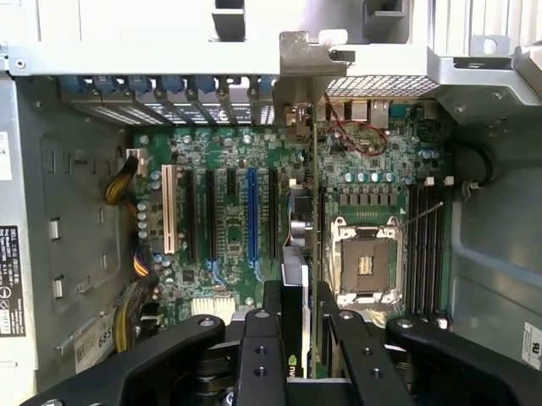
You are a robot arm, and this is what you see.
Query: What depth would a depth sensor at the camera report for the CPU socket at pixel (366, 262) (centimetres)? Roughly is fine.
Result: 34 centimetres
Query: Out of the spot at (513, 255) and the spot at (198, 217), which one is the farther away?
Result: the spot at (198, 217)
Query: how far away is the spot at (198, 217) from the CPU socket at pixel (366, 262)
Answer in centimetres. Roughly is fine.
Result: 18 centimetres
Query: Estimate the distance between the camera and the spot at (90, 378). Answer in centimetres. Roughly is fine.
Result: 8 centimetres
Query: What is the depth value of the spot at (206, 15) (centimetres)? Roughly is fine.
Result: 34 centimetres
